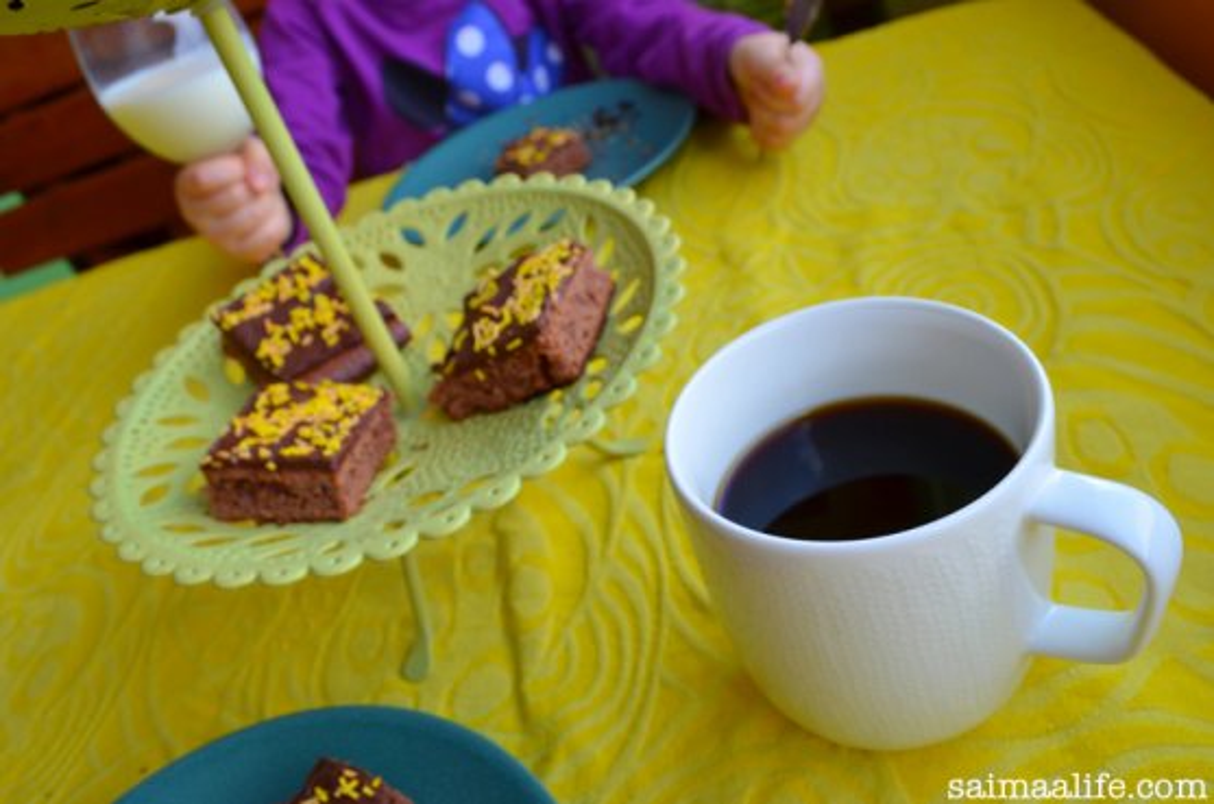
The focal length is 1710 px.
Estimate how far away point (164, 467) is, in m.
0.542
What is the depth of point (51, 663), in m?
0.566
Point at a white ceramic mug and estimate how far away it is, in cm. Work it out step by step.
Position in the image: (923, 580)
Edges: (709, 362), (1123, 659)
Size in the image = √((1123 - 709)² + (659 - 362)²) = 510 px
Physical size ≈ 12.2 cm
Depth = focal length · physical size / size in the image = 1710 · 12.2 / 510 = 40.9 cm
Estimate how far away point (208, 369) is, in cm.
58.8
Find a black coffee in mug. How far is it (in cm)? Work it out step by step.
Position in the image: (866, 469)
Edges: (718, 495), (1010, 445)
Size in the image = √((1010 - 718)² + (495 - 445)²) = 296 px
Physical size ≈ 7.6 cm
Depth = focal length · physical size / size in the image = 1710 · 7.6 / 296 = 43.9 cm
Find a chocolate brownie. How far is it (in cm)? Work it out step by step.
Position in the image: (299, 327)
Edges: (212, 319), (408, 338)
Size in the image = √((408 - 212)² + (338 - 319)²) = 197 px
Physical size ≈ 6.8 cm
Depth = focal length · physical size / size in the image = 1710 · 6.8 / 197 = 59.0 cm
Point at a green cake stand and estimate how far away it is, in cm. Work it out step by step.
Position in the image: (428, 439)
Edges: (118, 552), (672, 234)
Size in the image = √((672 - 118)² + (552 - 234)²) = 639 px
Physical size ≈ 19.9 cm
Depth = focal length · physical size / size in the image = 1710 · 19.9 / 639 = 53.3 cm
